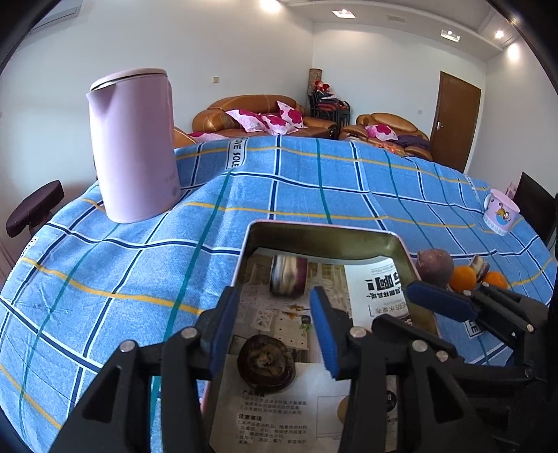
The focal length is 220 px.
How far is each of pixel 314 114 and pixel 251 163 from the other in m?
3.862

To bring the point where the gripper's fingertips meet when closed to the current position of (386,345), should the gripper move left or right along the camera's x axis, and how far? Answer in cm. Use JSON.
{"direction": "right", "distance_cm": 4.6}

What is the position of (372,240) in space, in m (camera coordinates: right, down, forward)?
(0.099, 0.002, 0.196)

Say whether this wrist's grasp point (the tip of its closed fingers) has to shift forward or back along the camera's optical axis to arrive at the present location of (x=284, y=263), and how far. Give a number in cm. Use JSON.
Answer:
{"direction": "forward", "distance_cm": 4.5}

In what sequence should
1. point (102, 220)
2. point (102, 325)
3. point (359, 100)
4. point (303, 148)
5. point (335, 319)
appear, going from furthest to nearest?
point (359, 100), point (303, 148), point (102, 220), point (102, 325), point (335, 319)

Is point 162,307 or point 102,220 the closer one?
point 162,307

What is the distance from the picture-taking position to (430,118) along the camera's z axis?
2658 millimetres

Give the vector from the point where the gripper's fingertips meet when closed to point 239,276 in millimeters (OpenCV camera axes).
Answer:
(-25, -5, 31)

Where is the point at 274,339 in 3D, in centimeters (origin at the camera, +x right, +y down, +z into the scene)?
(0.1, 6.7, 13.2)

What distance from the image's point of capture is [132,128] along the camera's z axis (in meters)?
0.198

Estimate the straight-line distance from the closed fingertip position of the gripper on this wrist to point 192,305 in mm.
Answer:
83

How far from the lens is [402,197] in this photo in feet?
1.139

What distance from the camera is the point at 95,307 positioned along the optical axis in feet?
0.486

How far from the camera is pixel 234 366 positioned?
5.24 inches

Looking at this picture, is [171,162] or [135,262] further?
[171,162]

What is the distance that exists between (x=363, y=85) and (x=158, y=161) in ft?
14.381

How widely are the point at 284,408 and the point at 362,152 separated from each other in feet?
1.432

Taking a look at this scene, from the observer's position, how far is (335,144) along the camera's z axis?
15.25 inches

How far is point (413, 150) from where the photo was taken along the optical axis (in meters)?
2.480

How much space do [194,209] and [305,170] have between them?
0.202 m

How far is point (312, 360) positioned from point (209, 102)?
278.1 centimetres

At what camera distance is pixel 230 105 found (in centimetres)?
212.1

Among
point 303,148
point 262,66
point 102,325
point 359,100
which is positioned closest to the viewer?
point 102,325

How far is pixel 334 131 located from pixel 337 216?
3.399m

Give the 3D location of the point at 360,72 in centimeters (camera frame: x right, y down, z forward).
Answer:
(167.5, -318.2, 290.6)

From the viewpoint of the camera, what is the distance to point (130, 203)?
0.250m

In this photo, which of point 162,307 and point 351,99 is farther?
point 351,99
